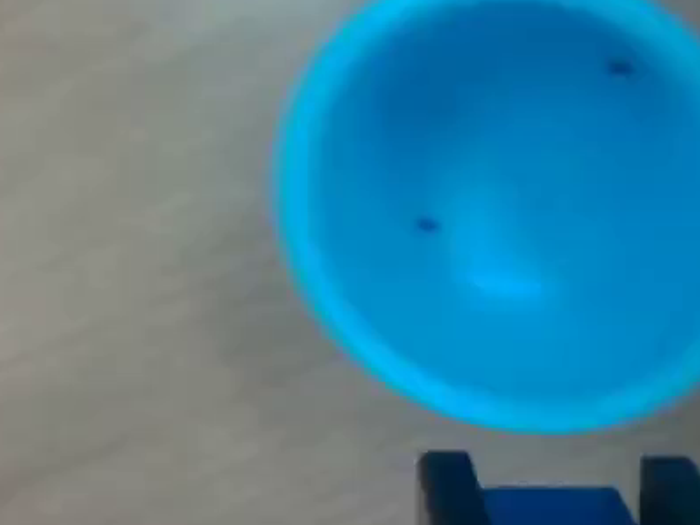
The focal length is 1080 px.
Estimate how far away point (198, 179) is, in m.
0.315
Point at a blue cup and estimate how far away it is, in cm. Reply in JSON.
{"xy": [529, 202], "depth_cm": 29.0}
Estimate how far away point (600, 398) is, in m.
0.225
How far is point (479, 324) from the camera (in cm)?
27.8
